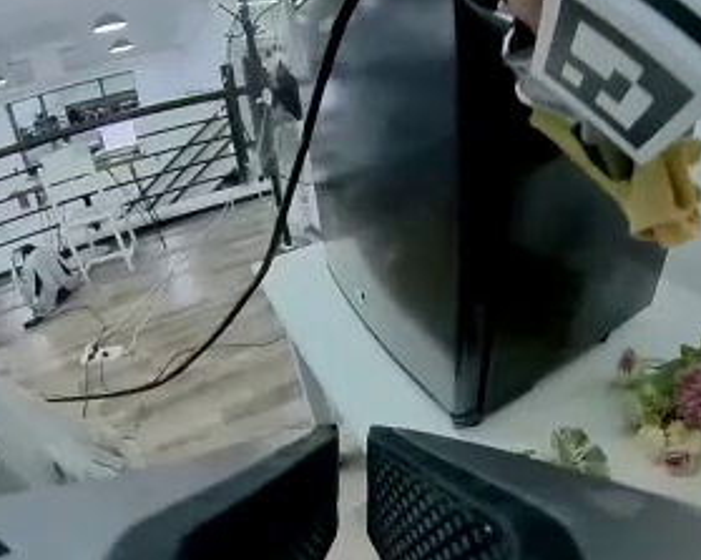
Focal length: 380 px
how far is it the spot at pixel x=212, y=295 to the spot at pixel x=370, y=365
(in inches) About 69.8 in
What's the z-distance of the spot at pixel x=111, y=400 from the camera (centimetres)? About 148.9 cm
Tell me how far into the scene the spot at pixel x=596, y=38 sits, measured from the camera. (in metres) About 0.095 m
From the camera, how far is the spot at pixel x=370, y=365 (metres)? About 0.519 m
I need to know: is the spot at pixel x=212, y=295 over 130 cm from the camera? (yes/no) Yes
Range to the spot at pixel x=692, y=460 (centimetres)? About 29.5 cm
